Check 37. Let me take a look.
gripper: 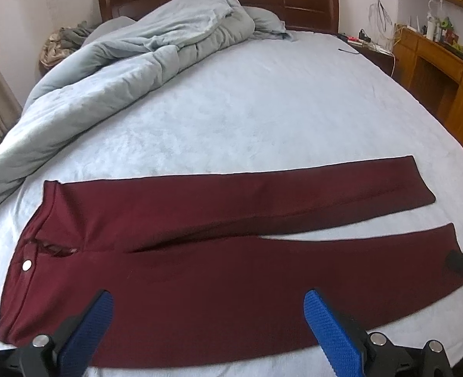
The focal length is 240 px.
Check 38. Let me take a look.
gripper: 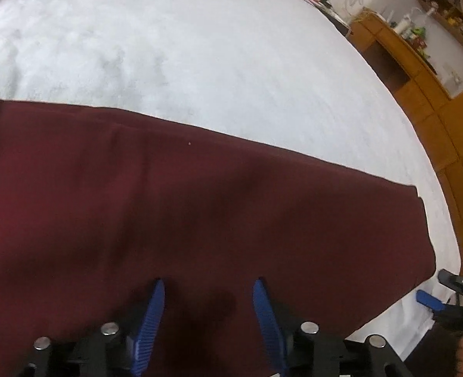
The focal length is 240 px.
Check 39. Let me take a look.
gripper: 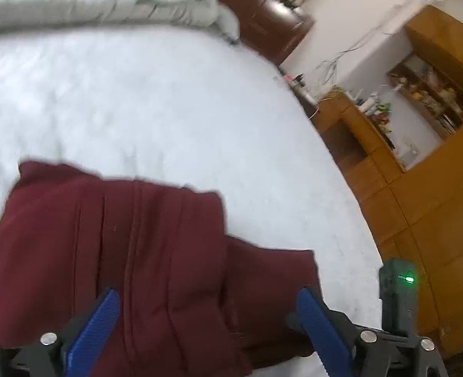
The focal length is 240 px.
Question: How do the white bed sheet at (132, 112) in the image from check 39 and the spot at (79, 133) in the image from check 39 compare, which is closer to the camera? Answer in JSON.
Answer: {"estimate": "spot at (79, 133) in the image from check 39"}

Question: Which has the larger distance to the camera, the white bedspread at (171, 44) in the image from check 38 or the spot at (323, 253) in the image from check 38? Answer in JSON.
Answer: {"estimate": "white bedspread at (171, 44) in the image from check 38"}

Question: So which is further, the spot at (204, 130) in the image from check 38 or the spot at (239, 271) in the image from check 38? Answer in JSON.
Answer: {"estimate": "spot at (204, 130) in the image from check 38"}

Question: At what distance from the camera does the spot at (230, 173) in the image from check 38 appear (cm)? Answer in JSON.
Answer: {"estimate_cm": 18.3}

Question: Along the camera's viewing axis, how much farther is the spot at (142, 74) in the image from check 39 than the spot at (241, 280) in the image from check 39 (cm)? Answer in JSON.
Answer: {"estimate_cm": 24.8}

